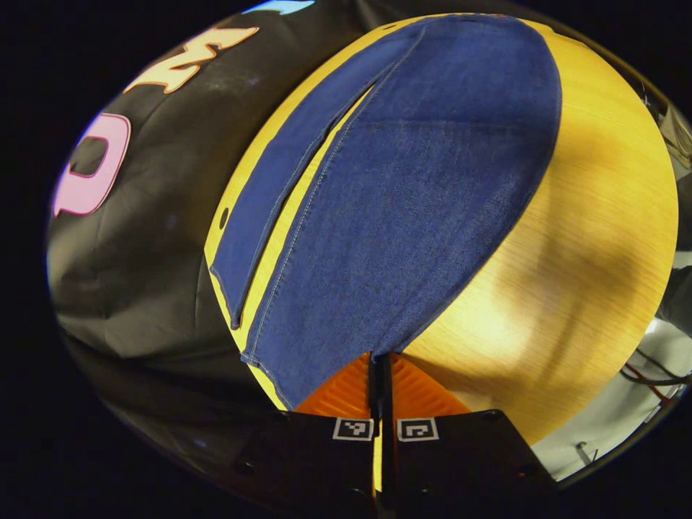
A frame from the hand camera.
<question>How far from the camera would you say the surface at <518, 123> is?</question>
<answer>About 91 mm.</answer>
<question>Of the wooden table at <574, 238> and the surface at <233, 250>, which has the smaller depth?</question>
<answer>The wooden table at <574, 238>.</answer>
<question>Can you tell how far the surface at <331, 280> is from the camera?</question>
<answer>About 174 mm.</answer>
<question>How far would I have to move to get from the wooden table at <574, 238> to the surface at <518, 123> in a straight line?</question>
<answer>About 92 mm.</answer>
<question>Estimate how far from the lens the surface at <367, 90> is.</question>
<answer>About 210 mm.</answer>
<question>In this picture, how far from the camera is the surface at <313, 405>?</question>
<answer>About 81 mm.</answer>
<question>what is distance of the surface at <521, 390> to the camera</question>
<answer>About 74 mm.</answer>
